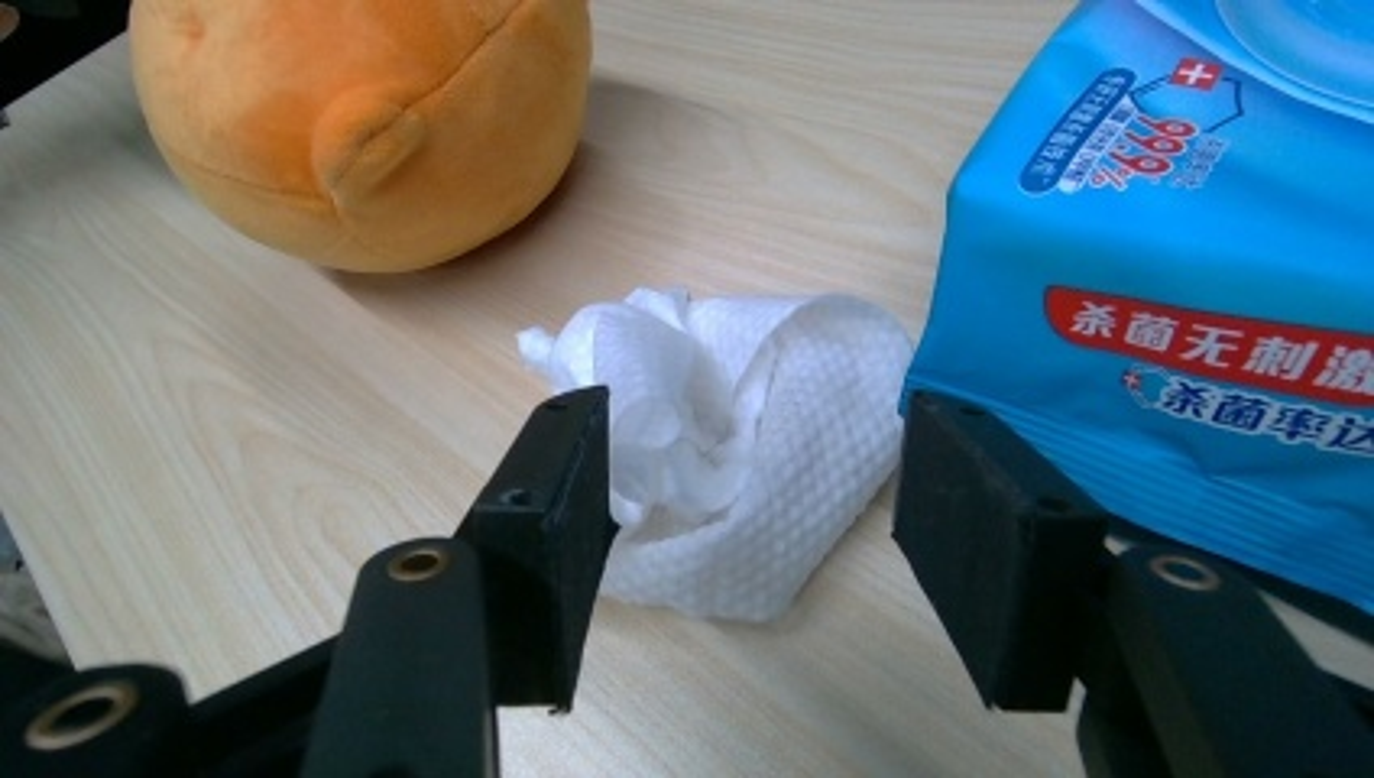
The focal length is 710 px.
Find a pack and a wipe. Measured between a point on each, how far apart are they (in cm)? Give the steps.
Pack: pixel (1203, 273), depth ~ 10.0 cm
Wipe: pixel (737, 442), depth ~ 15.5 cm
Offset across the image ~ 6.9 cm
Depth offset = 15.5 - 10.0 = 5.5 cm
Total distance = sqrt(offset across the image**2 + depth offset**2) = sqrt(6.9**2 + 5.5**2) = 8.8 cm
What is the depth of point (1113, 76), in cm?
12.8
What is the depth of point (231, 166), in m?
0.183
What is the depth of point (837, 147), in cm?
22.7
